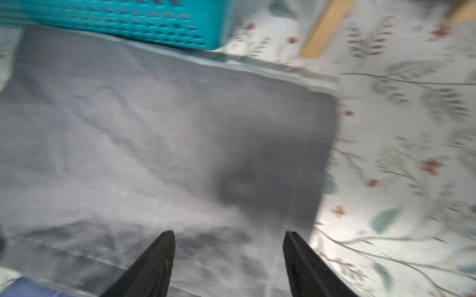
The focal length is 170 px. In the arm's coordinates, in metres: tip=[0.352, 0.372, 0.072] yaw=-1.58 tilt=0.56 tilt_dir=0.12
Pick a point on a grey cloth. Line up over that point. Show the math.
Grey cloth: at (147, 142)
Where the gripper would land: (238, 212)
Gap right in the image ≈ -0.085 m
Gap up in the image ≈ 0.059 m
Image right, in the arm's axes = (cos(yaw), sin(yaw)) = (cos(-1.58), sin(-1.58)) = (-0.009, -1.000)
Image up, in the arm's axes = (-sin(yaw), cos(yaw)) = (1.000, -0.009)
Move = gap right × image right + gap up × image up = -0.085 × (-0.009, -1.000) + 0.059 × (1.000, -0.009) = (0.060, 0.084) m
Goal = tip + move = (0.352, 0.372) + (0.060, 0.084) = (0.412, 0.456) m
Distance to move = √(0.060² + 0.084²) = 0.103 m
Lined up before moving (within 0.02 m)? 0.103 ≥ 0.02, so no
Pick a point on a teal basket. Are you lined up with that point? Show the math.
Teal basket: at (181, 23)
Where the gripper would land: (238, 212)
Gap right in the image ≈ -0.041 m
Gap up in the image ≈ 0.138 m
Image right, in the arm's axes = (cos(yaw), sin(yaw)) = (cos(-1.58), sin(-1.58)) = (-0.009, -1.000)
Image up, in the arm's axes = (-sin(yaw), cos(yaw)) = (1.000, -0.009)
Move = gap right × image right + gap up × image up = -0.041 × (-0.009, -1.000) + 0.138 × (1.000, -0.009) = (0.138, 0.040) m
Goal = tip + move = (0.352, 0.372) + (0.138, 0.040) = (0.490, 0.412) m
Distance to move = √(0.138² + 0.040²) = 0.144 m
Lined up (within 0.02 m)? 0.144 ≥ 0.02, so no
